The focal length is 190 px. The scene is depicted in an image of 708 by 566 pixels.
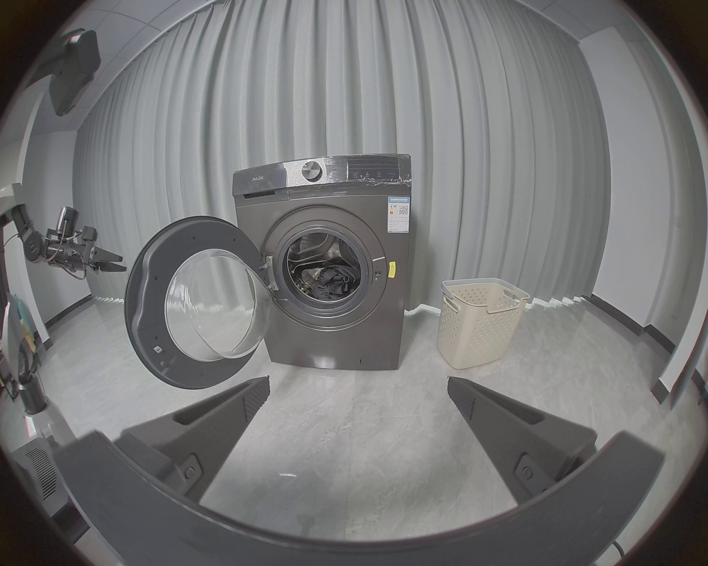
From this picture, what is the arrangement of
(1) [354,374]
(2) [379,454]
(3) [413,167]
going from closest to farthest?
(2) [379,454], (1) [354,374], (3) [413,167]

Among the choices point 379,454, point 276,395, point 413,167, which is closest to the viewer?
point 379,454

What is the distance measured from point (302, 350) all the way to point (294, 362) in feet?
0.33

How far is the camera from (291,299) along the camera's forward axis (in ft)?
2.30

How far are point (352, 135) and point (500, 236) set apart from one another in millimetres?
1106

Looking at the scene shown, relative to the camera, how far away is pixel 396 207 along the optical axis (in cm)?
54.4

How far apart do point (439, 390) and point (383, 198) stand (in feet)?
2.46

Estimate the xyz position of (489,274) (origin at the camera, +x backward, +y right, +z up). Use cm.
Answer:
(-115.4, 92.5, 5.8)

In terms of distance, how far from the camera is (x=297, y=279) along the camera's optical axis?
74.2cm

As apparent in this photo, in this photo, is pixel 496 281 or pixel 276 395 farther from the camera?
pixel 496 281

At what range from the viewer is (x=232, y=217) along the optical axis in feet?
3.53

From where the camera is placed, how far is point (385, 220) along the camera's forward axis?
56.2cm

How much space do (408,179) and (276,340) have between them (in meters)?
0.79

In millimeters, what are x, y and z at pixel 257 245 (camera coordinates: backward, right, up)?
(-620, -338, 131)

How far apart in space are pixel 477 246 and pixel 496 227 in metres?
0.19

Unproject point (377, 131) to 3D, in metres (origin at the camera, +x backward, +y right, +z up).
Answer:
(-0.861, 0.124, 0.811)

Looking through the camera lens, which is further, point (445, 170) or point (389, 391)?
point (445, 170)

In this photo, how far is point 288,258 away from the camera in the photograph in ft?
2.33

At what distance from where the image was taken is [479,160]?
2.923 feet

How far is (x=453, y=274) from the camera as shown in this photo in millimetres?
1183

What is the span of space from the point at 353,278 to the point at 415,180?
2.226 feet

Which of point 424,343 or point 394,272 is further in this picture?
point 424,343

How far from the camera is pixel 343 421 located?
1.924 ft
